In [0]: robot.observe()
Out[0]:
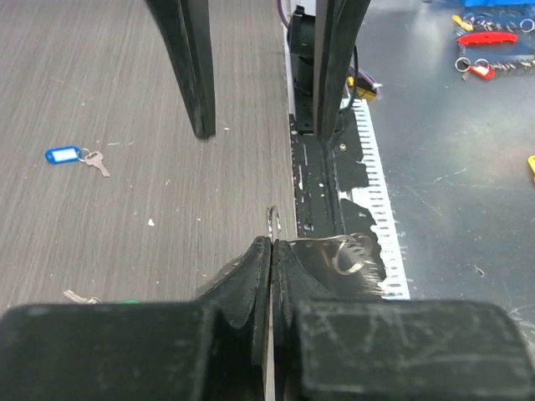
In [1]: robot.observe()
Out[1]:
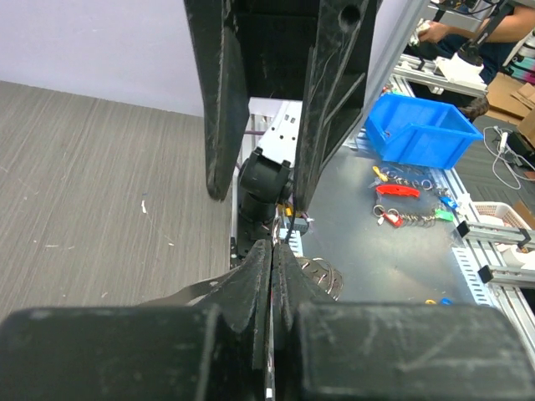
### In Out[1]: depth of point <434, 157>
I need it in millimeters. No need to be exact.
891

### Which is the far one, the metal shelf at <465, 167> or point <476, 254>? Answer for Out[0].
metal shelf at <465, 167>

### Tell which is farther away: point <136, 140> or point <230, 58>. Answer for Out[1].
point <136, 140>

